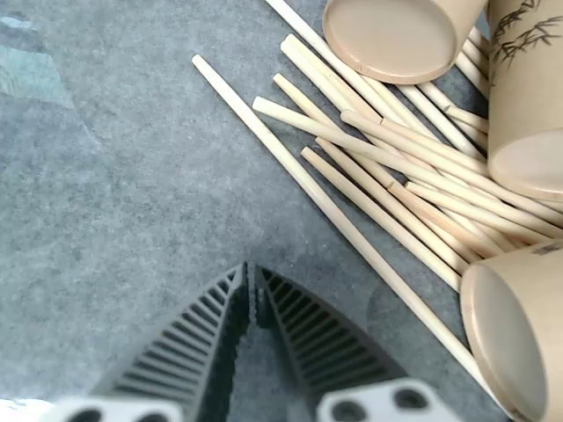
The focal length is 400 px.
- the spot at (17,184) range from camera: 0.15 meters
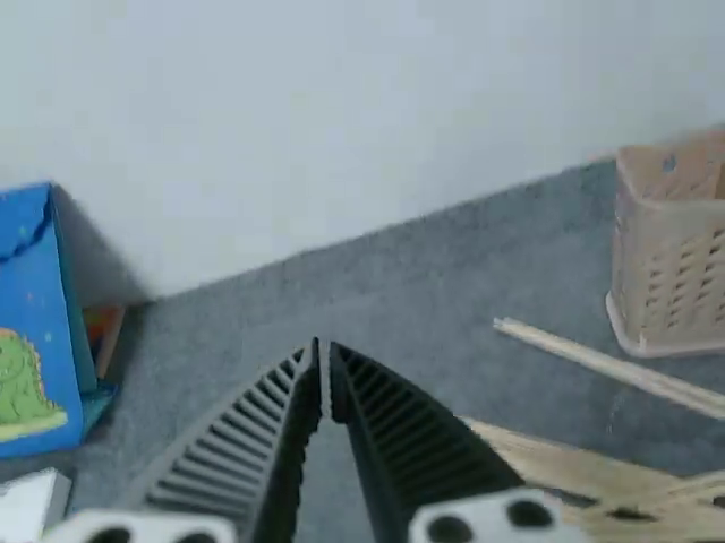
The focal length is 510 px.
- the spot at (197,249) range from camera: 0.59 meters
